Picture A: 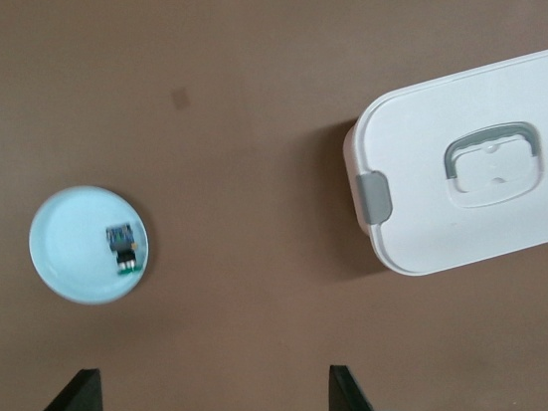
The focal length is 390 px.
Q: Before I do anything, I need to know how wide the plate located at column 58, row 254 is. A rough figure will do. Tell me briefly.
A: The plate located at column 58, row 254: about 0.19 m.
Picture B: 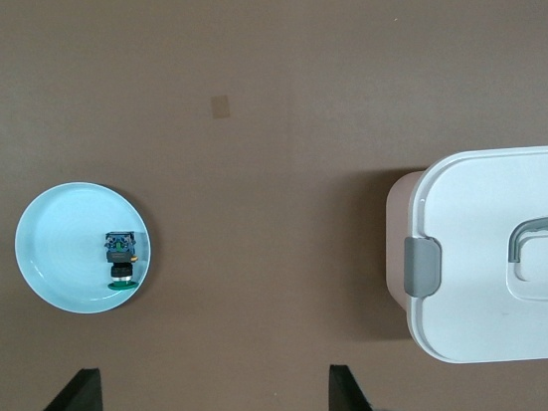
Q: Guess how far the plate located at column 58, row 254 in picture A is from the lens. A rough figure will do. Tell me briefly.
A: It's 0.62 m away.
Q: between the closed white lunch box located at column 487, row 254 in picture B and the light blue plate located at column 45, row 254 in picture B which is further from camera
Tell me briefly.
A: My answer is the light blue plate.
